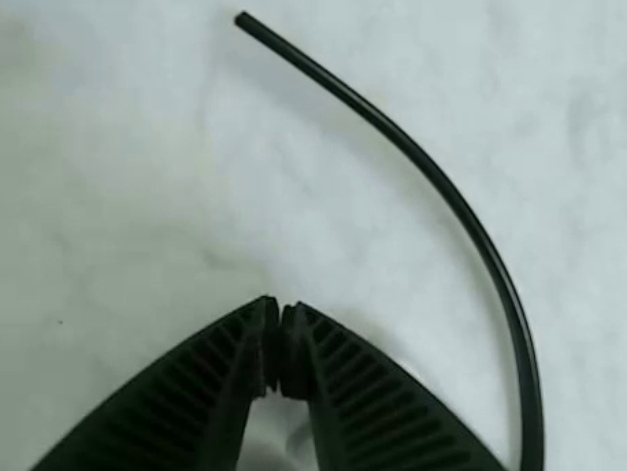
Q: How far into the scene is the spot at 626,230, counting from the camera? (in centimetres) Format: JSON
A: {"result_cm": 13.3}
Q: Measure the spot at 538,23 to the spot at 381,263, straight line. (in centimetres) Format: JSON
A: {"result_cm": 6.0}
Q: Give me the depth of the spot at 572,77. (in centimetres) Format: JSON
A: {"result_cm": 13.1}
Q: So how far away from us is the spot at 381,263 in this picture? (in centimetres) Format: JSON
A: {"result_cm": 13.6}
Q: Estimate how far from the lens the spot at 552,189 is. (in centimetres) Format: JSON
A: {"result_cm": 13.3}
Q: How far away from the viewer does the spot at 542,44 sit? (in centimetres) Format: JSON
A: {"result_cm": 13.0}
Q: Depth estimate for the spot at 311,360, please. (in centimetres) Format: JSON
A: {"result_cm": 11.3}
